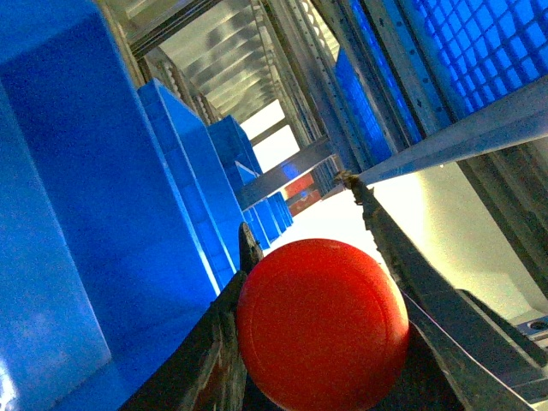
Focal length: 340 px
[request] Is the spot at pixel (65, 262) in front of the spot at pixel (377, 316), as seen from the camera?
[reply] no
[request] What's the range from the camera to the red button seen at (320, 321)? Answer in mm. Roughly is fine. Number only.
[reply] 69
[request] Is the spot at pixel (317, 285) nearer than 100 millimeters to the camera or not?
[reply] yes
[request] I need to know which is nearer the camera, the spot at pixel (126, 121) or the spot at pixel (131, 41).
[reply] spot at pixel (126, 121)
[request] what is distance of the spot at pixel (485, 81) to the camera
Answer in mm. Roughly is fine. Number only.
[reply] 331
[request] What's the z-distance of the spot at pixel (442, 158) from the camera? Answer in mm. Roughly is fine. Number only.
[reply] 324
